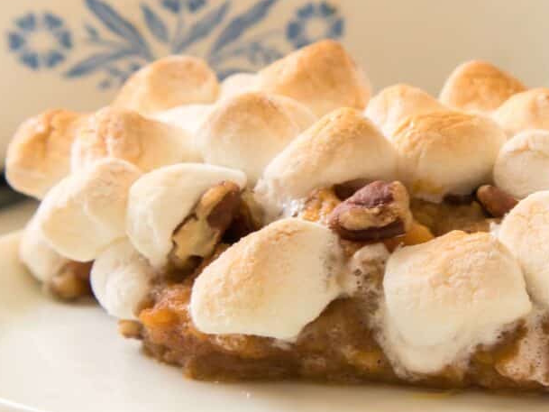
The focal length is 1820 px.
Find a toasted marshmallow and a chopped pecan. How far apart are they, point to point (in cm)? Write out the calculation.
Toasted marshmallow: at (269, 282), depth ≈ 21.4 cm
Chopped pecan: at (205, 223), depth ≈ 22.9 cm
Gap in the image plane ≈ 1.2 cm
Depth gap = 22.9 - 21.4 = 1.5 cm
Total distance = √(gap in the image plane² + depth gap²) = √(1.2² + 1.5²) = 1.9 cm
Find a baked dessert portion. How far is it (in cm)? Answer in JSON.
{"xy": [428, 229], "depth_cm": 22.8}
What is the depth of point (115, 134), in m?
0.245
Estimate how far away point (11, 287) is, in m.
0.263
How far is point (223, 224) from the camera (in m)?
0.229
